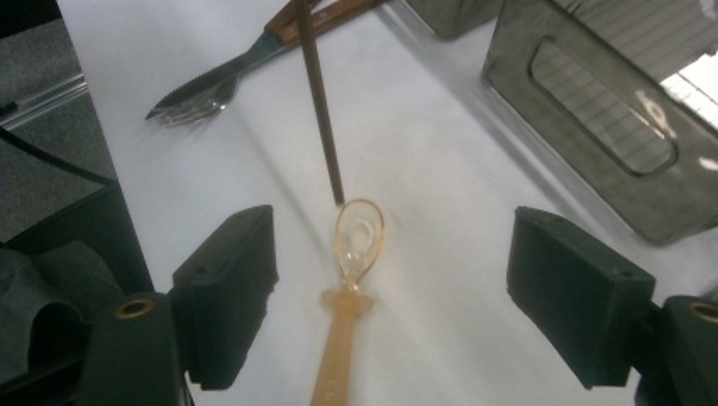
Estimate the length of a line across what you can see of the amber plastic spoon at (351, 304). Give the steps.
Real size ≈ 2.2 cm
Opposite edges: (326, 300), (368, 307)
Size in pixels = √((368 − 326)² + (307 − 300)²) = 43 px
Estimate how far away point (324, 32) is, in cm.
27.5
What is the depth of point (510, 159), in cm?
22.4
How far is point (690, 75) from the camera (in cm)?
23.3
